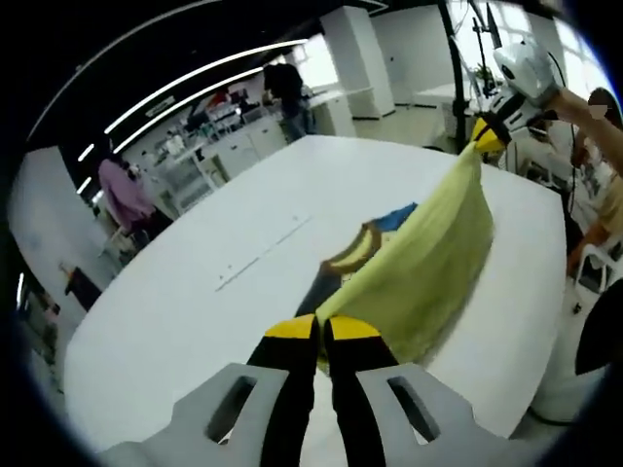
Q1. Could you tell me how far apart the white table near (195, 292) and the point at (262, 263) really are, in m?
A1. about 0.194 m

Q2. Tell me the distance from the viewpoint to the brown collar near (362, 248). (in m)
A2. about 0.371 m

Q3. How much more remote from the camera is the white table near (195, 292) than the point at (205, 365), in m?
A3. about 0.146 m

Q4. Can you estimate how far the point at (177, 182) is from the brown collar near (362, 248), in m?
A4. about 2.134 m

